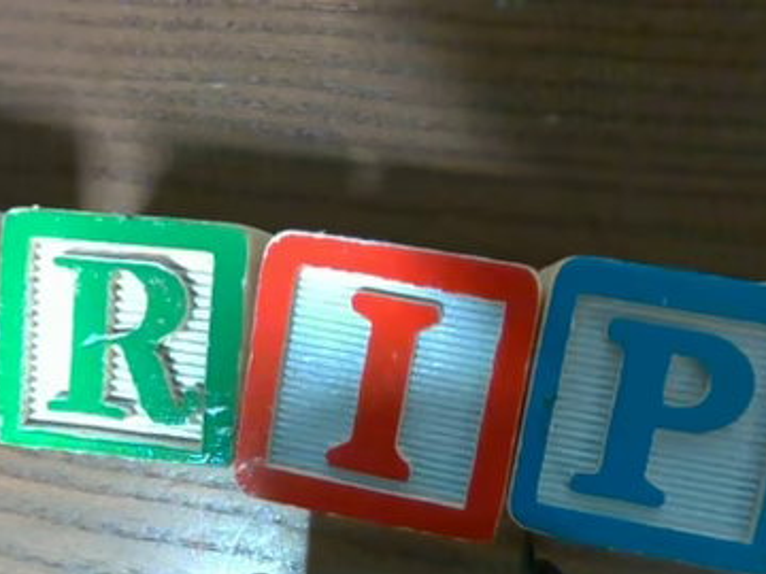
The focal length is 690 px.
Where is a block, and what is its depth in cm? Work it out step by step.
Position in the image: (394, 326)
Endpoints: (249, 359), (520, 406)
Size in pixels = sqrt((520 - 249)^2 + (406 - 359)^2) = 275 px
True size: about 3.0 cm
Distance = focal length * true size / size in pixels = 690 * 3.0 / 275 = 7.5 cm
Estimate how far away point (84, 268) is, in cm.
7.9
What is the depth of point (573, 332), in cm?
7.1
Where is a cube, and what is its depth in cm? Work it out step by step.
Position in the image: (686, 360)
Endpoints: (648, 554), (699, 276)
Size in pixels = sqrt((699 - 648)^2 + (554 - 276)^2) = 283 px
True size: about 2.9 cm
Distance = focal length * true size / size in pixels = 690 * 2.9 / 283 = 7.1 cm
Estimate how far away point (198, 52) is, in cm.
10.4
